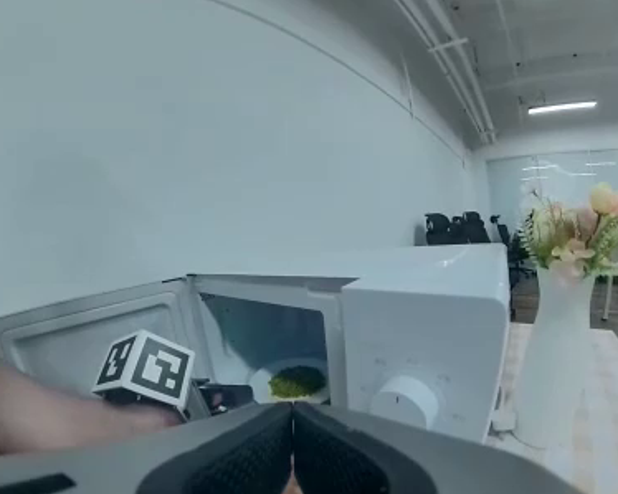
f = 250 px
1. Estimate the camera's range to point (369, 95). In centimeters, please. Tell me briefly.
The distance between the lens and point (369, 95) is 168.5 centimeters.
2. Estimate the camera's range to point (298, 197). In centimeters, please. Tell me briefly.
The distance between the lens and point (298, 197) is 111.1 centimeters.
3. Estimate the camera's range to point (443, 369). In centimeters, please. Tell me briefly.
The distance between the lens and point (443, 369) is 11.6 centimeters.
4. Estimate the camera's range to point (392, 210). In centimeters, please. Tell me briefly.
The distance between the lens and point (392, 210) is 178.8 centimeters.
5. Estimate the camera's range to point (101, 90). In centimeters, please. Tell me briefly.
The distance between the lens and point (101, 90) is 55.3 centimeters.
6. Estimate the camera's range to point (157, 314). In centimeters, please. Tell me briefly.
The distance between the lens and point (157, 314) is 36.5 centimeters.
